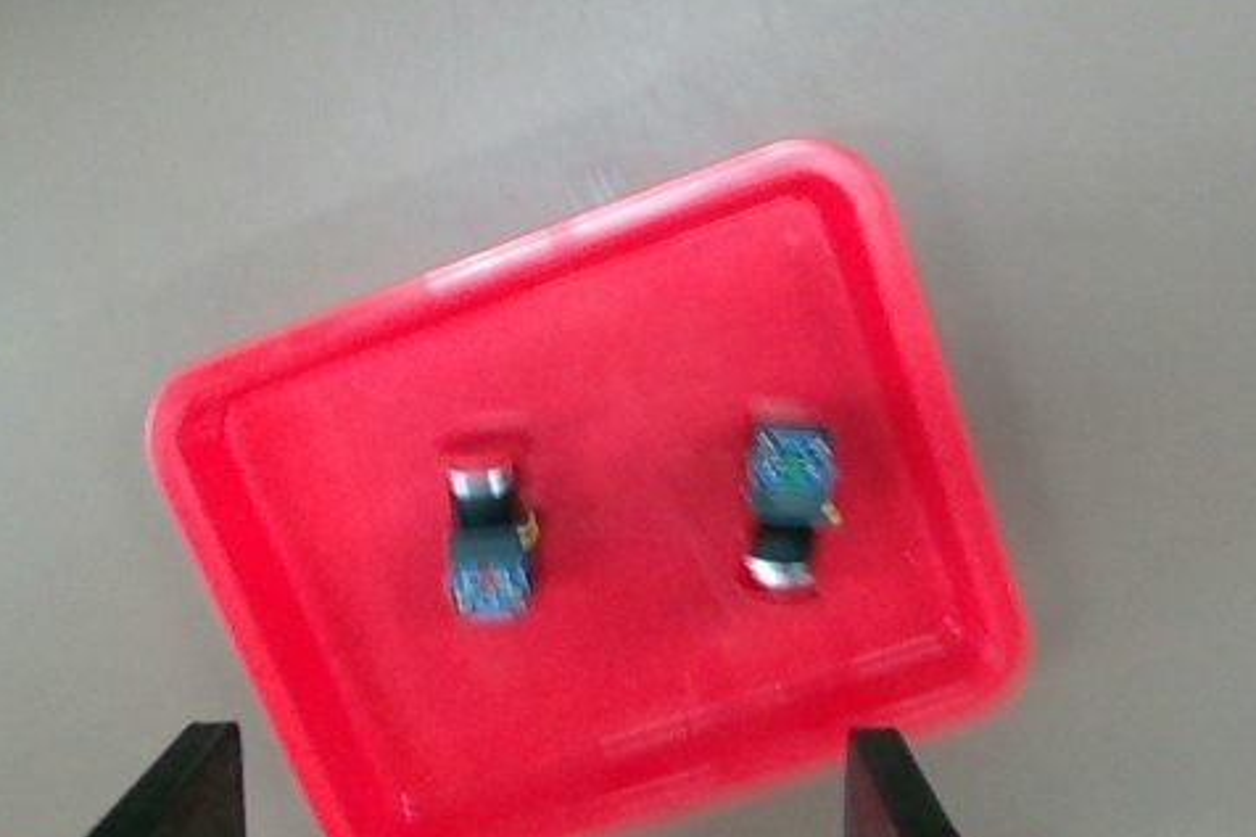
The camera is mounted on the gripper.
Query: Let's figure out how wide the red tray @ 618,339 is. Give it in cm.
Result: roughly 32.8 cm
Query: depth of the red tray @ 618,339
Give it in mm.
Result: roughly 451 mm
